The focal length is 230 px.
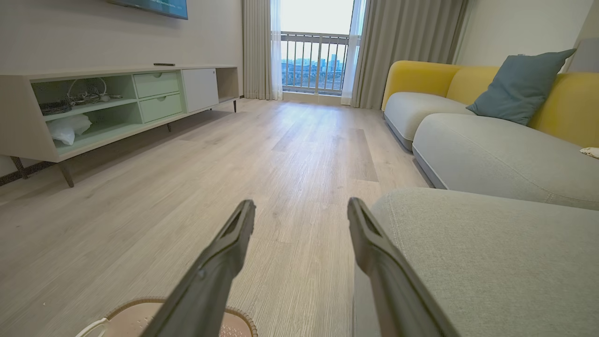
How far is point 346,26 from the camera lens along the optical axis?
3461 mm

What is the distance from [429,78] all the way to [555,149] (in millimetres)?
2046

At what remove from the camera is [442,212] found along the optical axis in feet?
1.343

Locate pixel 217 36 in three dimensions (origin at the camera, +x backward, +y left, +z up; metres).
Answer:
(-2.782, 0.974, 1.597)

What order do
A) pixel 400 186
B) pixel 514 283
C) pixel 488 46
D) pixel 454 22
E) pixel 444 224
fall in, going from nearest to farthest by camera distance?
pixel 514 283 < pixel 444 224 < pixel 400 186 < pixel 488 46 < pixel 454 22

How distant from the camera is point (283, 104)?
3484 millimetres

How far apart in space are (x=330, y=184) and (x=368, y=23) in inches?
121.17

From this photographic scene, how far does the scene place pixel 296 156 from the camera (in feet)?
5.242

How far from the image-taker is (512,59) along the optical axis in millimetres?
1438

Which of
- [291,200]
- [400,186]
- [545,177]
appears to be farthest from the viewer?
[400,186]

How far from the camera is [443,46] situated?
326.2 cm

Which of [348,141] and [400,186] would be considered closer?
[400,186]

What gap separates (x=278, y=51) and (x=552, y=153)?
351.8 cm

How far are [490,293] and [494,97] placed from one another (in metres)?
1.679

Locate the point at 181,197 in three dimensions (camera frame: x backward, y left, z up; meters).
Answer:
(-1.054, 0.529, -0.130)

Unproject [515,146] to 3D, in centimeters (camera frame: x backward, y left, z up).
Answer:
(-82.7, -79.2, 8.1)

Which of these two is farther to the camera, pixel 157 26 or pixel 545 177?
pixel 157 26

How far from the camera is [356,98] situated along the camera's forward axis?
145.05 inches

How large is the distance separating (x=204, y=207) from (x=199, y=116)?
1.757 meters

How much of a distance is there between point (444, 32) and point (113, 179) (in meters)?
4.112

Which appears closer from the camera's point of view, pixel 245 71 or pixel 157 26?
pixel 157 26

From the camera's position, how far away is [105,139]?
1.157 m

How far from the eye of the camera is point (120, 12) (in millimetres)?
1475
